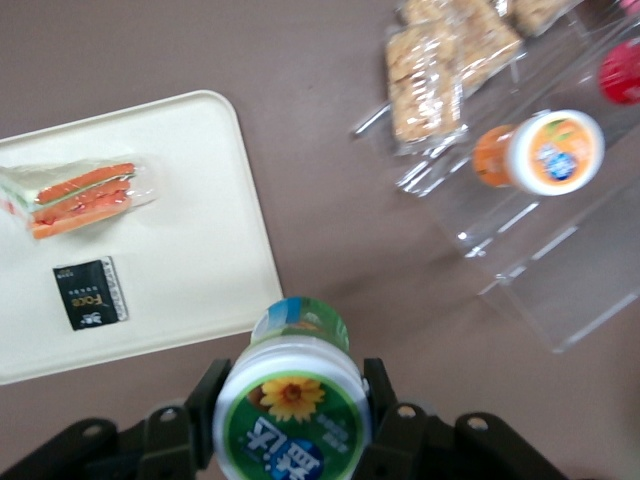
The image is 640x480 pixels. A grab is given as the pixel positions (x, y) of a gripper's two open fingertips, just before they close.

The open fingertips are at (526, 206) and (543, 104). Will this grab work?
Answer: Yes

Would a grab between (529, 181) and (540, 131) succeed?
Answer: No

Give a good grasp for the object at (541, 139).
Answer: [[532, 102], [535, 208]]

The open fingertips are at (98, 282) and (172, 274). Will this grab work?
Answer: No

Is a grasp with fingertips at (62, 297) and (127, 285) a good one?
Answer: Yes

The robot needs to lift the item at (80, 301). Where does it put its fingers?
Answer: [[79, 254], [111, 327]]

